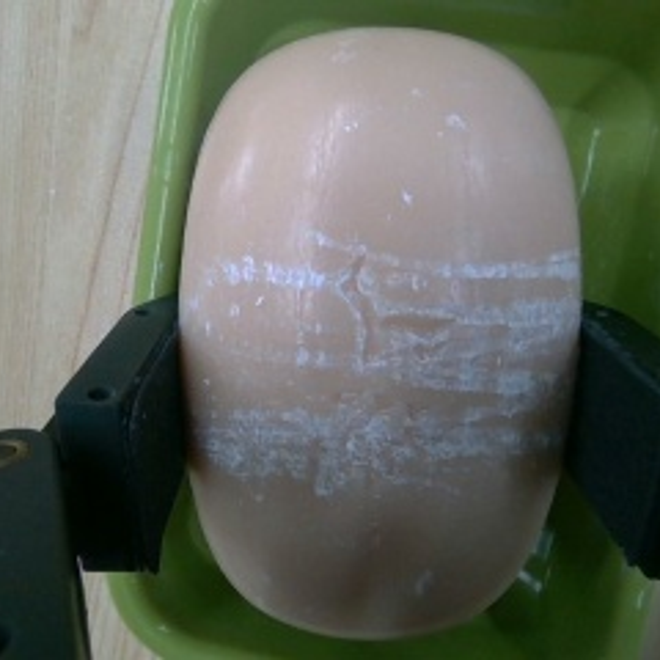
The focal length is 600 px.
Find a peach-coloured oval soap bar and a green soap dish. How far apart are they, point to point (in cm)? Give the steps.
Peach-coloured oval soap bar: pixel (378, 290), depth: about 6.8 cm
Green soap dish: pixel (658, 72), depth: about 10.3 cm
Offset in the image plane: about 6.7 cm
Depth offset = 10.3 - 6.8 = 3.5 cm
Total distance = sqrt(offset in the image plane^2 + depth offset^2) = sqrt(6.7^2 + 3.5^2) = 7.6 cm
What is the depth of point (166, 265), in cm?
9.0
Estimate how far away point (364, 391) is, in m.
0.070
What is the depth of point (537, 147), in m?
0.073
